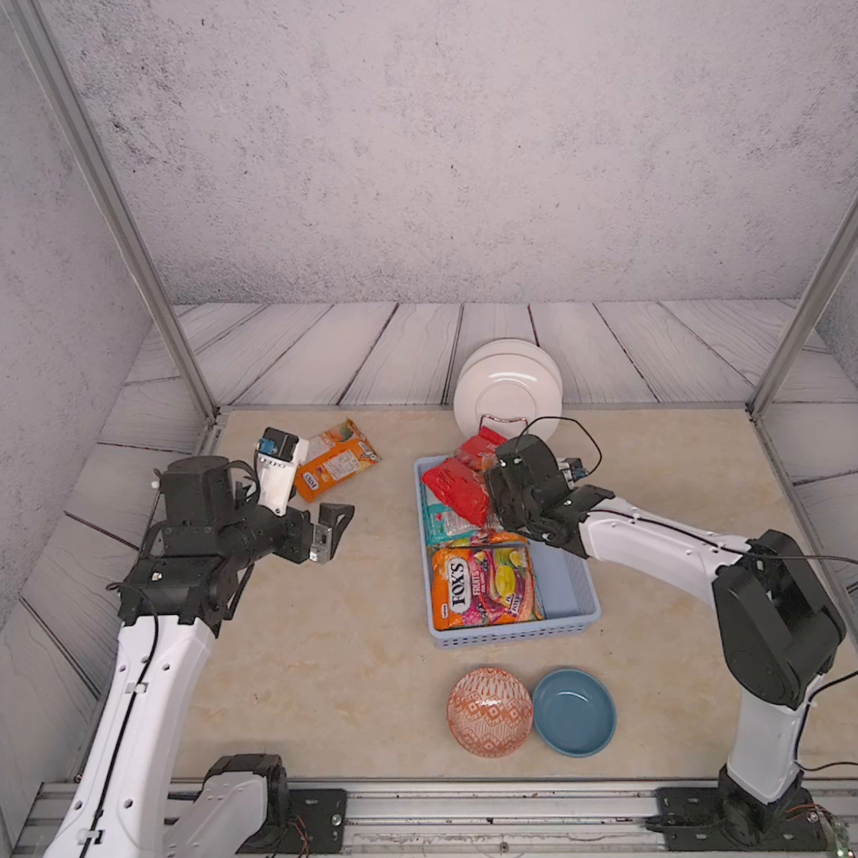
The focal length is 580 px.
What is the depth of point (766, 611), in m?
0.494
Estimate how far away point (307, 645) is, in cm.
90.5
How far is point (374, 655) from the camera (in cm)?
89.5
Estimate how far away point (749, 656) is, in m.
0.502
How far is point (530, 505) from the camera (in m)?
0.711
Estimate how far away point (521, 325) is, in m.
1.108
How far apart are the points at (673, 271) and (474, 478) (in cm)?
52.1
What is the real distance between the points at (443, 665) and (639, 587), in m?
0.348
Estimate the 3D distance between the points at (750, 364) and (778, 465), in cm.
21.7
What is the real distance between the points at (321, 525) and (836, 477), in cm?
90.7
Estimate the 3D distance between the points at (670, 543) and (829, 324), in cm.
73.1
